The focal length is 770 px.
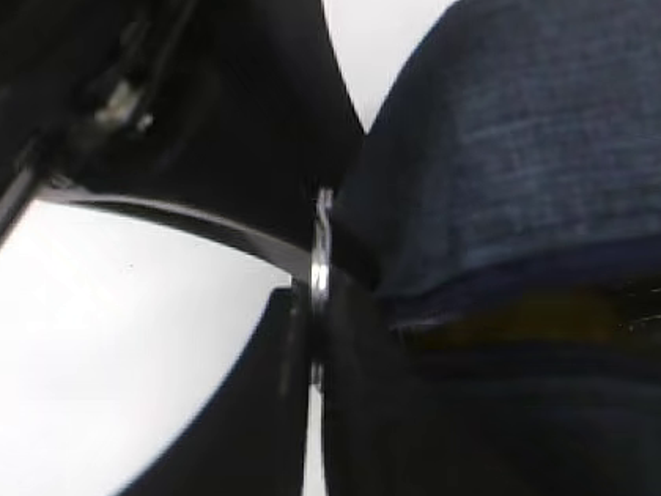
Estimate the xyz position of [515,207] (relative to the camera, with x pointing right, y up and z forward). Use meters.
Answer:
(0.028, 0.006, 0.118)

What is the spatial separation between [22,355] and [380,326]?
22.9 centimetres

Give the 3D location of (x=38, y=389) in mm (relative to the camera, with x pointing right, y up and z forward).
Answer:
(-106, -51, 288)

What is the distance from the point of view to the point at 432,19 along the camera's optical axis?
38.8 centimetres

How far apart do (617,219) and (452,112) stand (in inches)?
1.20

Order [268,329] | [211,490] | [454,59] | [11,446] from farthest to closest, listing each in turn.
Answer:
[11,446] > [454,59] > [268,329] > [211,490]

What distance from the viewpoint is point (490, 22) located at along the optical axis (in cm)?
12.5

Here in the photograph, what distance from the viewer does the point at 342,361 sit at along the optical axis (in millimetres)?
95

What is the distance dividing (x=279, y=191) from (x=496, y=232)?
0.162 feet

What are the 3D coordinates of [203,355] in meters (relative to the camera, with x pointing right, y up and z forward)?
(-0.047, -0.040, 0.295)

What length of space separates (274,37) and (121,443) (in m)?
0.184

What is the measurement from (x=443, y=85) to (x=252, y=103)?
37 millimetres

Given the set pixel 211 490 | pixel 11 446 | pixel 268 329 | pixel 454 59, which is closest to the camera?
pixel 211 490

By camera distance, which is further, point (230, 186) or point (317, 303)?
point (230, 186)

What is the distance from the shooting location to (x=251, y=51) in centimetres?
14.0

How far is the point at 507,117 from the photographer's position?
121 mm

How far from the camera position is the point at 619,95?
0.381 ft

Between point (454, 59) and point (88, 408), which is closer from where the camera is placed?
point (454, 59)

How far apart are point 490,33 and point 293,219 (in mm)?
54

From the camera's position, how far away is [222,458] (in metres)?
0.076

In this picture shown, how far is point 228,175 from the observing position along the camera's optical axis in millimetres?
145

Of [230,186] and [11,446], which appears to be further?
[11,446]

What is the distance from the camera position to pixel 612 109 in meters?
0.116
